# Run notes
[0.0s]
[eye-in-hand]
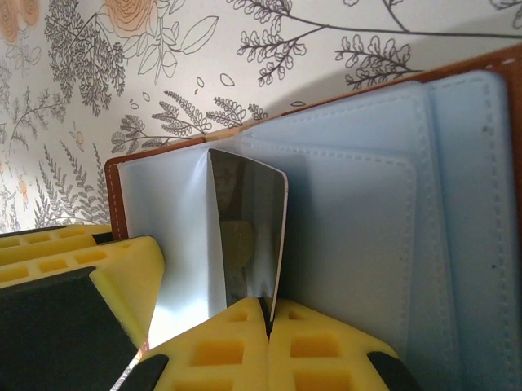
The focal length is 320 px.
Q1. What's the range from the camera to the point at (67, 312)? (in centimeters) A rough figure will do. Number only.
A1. 10

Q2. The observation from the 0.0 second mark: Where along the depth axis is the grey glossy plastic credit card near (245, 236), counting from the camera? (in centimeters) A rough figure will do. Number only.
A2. 10

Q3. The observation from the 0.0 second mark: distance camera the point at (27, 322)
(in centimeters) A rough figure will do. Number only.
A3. 9

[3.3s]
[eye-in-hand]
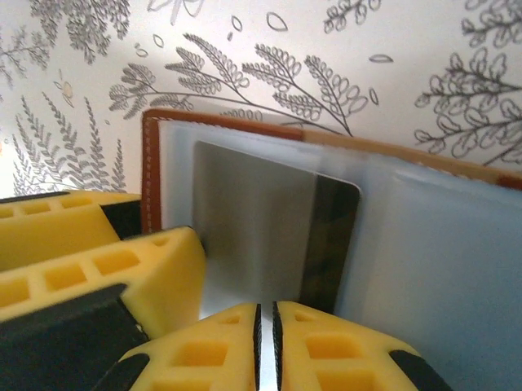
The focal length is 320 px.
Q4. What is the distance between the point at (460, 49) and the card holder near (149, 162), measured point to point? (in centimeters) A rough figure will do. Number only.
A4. 9

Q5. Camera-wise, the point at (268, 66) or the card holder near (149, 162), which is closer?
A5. point at (268, 66)

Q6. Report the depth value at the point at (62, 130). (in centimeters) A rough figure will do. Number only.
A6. 16

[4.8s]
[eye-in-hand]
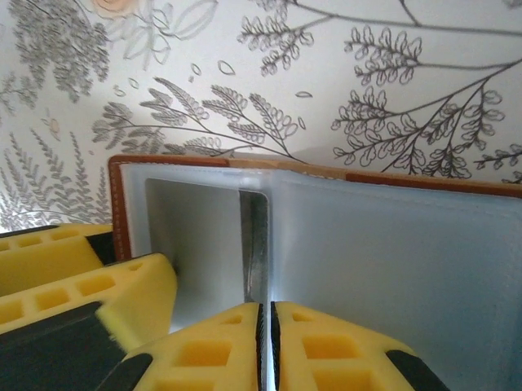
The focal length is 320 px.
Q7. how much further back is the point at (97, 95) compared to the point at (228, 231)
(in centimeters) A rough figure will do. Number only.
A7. 4

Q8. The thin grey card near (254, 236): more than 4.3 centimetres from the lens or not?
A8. Yes.

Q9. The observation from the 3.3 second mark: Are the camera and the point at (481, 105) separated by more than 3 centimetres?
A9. Yes.

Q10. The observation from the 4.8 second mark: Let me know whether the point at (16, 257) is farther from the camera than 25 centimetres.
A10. No.

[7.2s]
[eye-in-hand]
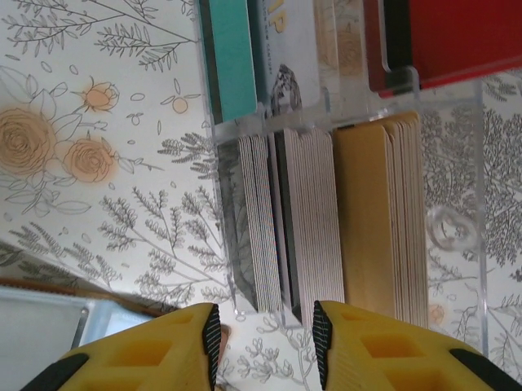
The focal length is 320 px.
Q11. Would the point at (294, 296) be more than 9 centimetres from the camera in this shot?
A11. Yes.

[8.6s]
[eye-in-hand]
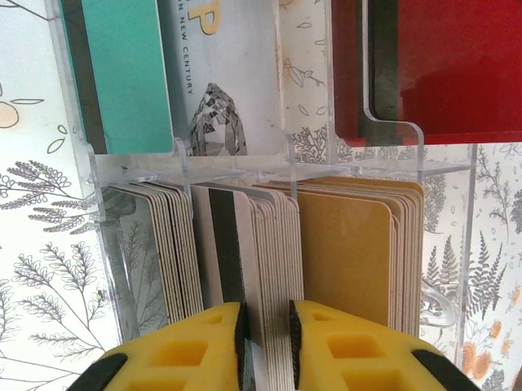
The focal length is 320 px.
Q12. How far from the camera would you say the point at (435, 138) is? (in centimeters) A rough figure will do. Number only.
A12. 9

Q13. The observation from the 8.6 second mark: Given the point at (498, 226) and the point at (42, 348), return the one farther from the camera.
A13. point at (498, 226)

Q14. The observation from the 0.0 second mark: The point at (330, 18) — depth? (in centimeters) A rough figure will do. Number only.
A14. 8

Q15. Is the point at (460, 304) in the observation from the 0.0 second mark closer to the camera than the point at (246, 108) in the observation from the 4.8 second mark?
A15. Yes.

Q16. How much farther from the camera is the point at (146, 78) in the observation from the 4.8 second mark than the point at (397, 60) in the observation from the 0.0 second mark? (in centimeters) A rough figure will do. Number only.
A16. 5

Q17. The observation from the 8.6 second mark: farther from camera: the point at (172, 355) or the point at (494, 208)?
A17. point at (494, 208)

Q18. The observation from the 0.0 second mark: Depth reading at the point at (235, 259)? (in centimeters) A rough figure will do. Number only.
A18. 10

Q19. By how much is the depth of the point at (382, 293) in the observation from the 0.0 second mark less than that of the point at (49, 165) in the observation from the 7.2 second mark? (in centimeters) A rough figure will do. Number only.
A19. 12

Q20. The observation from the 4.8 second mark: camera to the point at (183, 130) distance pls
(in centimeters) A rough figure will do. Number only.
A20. 12

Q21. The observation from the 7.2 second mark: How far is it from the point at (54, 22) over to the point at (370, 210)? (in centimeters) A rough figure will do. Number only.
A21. 20

